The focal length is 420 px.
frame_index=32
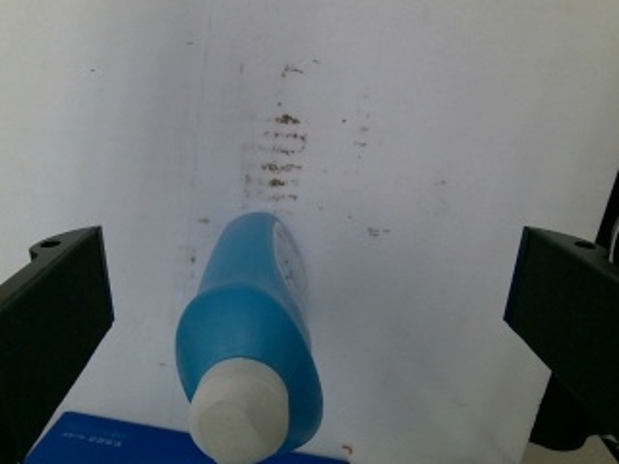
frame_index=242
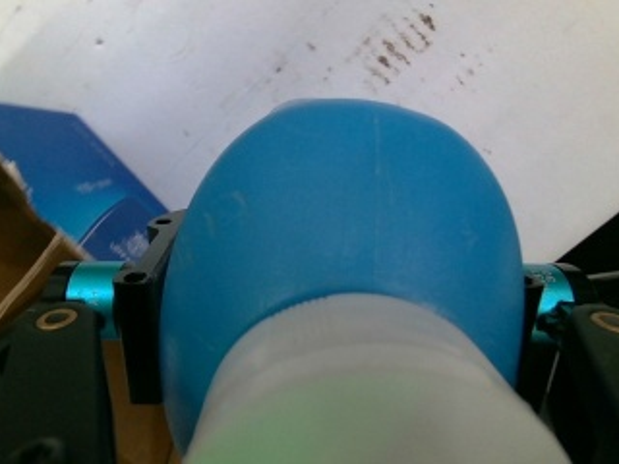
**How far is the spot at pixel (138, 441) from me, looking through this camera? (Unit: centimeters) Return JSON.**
{"result_cm": 27.8}

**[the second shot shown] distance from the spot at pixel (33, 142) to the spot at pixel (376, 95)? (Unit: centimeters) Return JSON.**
{"result_cm": 25.8}

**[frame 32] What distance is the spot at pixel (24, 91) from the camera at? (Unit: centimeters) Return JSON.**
{"result_cm": 27.9}

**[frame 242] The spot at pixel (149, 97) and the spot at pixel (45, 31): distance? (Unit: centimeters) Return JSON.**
{"result_cm": 9.9}

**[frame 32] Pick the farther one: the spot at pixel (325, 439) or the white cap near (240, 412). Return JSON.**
{"result": "spot at pixel (325, 439)"}

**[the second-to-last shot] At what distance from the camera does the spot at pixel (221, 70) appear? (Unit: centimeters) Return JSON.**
{"result_cm": 28.5}

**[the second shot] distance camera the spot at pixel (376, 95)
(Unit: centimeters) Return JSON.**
{"result_cm": 35.7}

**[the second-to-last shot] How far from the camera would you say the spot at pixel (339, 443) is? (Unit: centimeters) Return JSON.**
{"result_cm": 35.5}

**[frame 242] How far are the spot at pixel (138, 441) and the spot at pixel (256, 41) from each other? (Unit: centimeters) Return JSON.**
{"result_cm": 31.5}

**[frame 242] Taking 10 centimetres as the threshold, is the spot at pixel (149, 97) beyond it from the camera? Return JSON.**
{"result": true}

